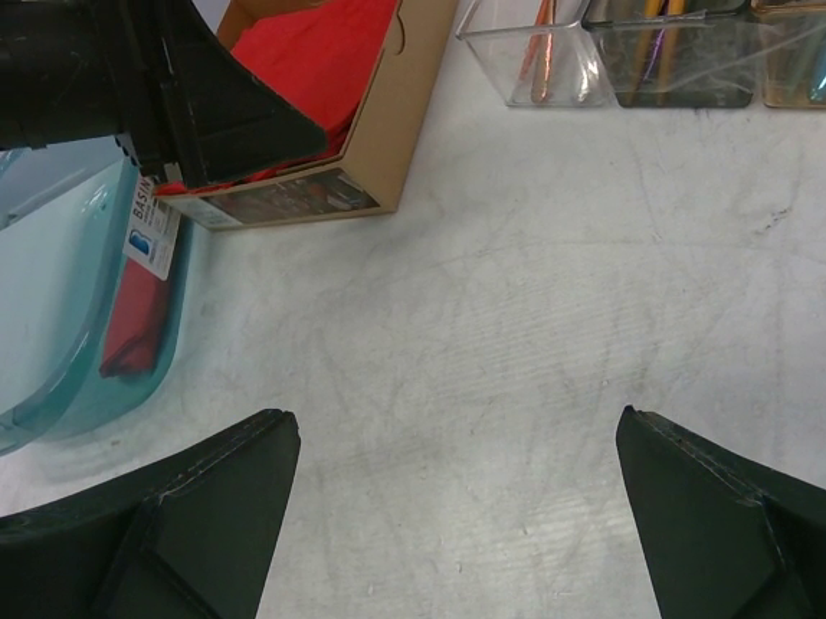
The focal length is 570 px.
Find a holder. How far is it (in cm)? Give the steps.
Location: (633, 65)
Edges: (600, 53), (756, 53)
Size in pixels = 756 - 600 = 156 px
Actual size ≈ 7.5 cm
Distance from the camera = focal length · actual size / size in pixels = 570 · 7.5 / 156 = 27.4 cm
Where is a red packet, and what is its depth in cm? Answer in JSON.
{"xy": [137, 310], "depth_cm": 42.4}
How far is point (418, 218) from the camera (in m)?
0.38
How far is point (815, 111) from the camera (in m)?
0.28
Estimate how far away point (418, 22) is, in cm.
40.2
